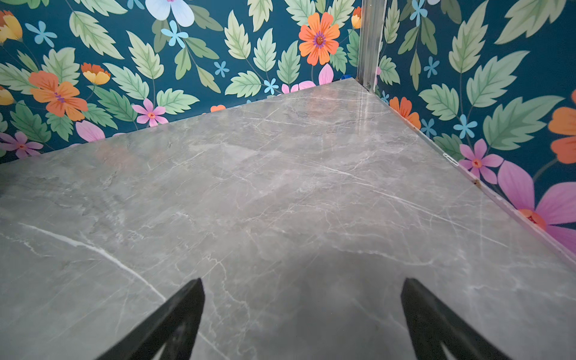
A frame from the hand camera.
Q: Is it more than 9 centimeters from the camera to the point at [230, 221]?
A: yes
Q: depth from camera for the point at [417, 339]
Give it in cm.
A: 8.0
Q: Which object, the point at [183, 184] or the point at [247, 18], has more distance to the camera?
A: point at [247, 18]
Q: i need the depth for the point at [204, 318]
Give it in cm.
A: 16.3
